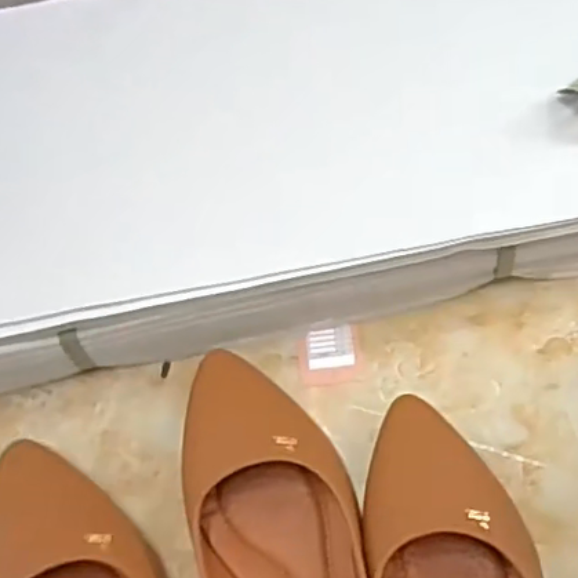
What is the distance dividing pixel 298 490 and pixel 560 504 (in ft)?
0.487

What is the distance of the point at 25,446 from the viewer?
1.448 feet

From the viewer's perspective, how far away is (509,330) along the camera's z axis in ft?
1.566

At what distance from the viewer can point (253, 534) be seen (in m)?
0.431

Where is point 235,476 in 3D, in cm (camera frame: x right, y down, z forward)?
(-2.9, 10.7, 44.5)

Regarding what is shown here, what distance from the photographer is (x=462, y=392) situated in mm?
460

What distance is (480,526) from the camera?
391 millimetres

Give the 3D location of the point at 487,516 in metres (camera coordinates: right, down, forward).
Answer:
(0.103, 0.117, 0.392)

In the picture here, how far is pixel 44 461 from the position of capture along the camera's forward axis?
1.430ft

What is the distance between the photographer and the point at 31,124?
1.900 feet

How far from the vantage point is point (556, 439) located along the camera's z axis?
44.1cm

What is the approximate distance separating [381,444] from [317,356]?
0.263 ft

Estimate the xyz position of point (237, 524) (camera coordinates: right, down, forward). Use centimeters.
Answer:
(-2.7, 13.1, 43.5)

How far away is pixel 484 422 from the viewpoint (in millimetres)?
449
